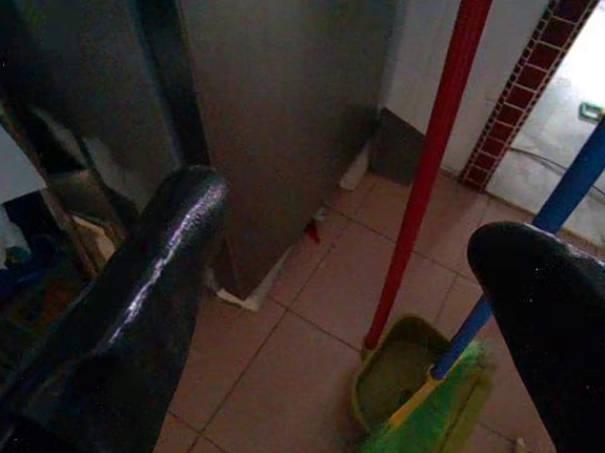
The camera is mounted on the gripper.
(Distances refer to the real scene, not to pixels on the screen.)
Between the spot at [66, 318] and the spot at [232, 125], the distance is 0.480 metres.
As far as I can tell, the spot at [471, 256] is 0.103 metres from the camera.
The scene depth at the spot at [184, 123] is 0.484 metres.
